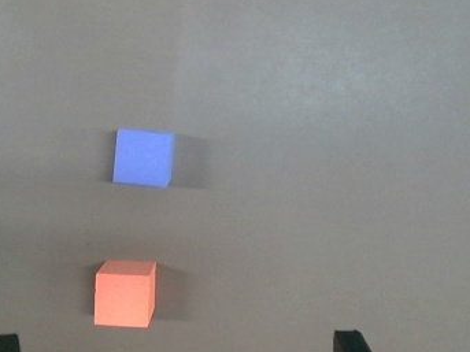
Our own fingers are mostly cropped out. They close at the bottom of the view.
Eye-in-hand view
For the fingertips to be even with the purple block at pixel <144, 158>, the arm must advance 432 millimeters.
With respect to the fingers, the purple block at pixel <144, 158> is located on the left.
